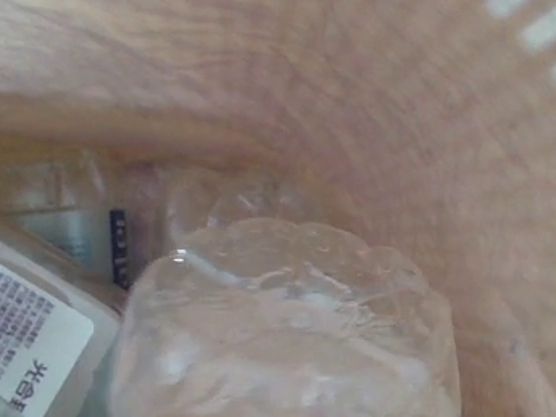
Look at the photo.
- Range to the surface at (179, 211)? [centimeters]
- 22 centimeters.
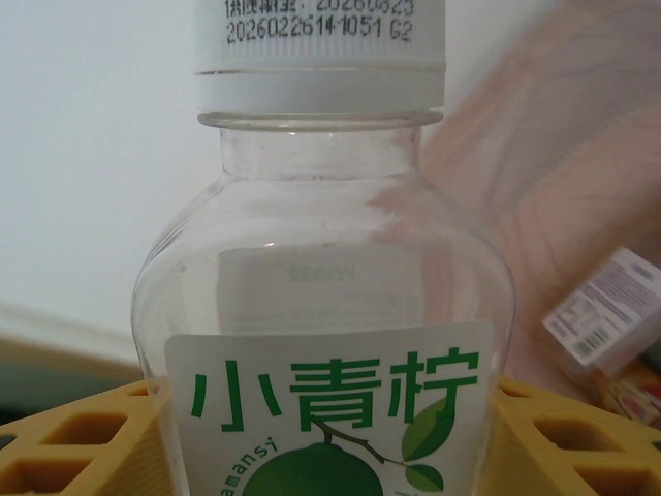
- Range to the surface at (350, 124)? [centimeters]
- 6 centimeters.
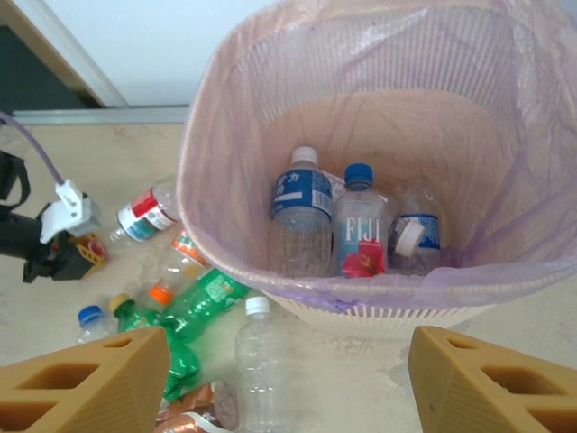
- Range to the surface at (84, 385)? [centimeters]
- 6 centimeters.
